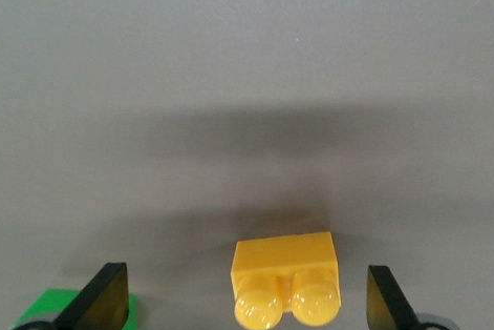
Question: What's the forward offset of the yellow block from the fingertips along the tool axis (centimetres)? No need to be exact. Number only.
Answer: 7

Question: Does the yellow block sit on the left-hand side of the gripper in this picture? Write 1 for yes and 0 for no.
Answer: 0

